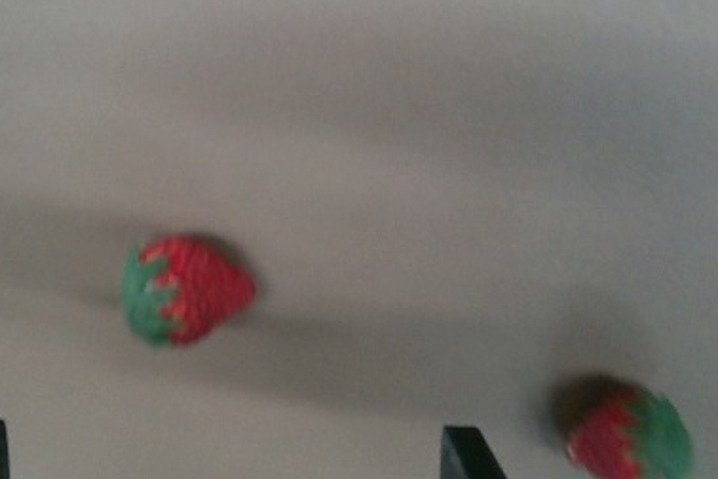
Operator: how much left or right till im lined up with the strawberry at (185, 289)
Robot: 0.6in to the left.
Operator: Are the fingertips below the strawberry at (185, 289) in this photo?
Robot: Yes.
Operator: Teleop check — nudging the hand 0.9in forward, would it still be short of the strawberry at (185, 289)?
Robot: Yes.
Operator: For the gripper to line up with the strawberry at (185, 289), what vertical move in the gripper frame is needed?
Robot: 0.9in up.
